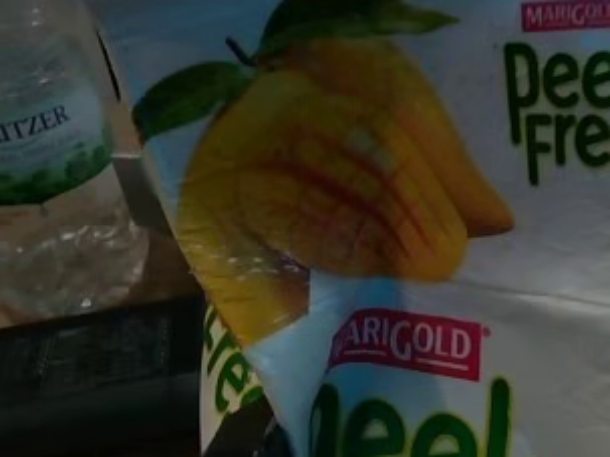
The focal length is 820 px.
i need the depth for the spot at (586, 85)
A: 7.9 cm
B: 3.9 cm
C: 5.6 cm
A
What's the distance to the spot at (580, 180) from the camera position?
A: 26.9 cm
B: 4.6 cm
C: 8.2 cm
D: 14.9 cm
C
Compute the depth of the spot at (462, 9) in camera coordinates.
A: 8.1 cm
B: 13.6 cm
A
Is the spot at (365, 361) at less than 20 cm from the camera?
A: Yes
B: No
A
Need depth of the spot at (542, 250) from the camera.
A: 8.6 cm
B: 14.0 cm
A
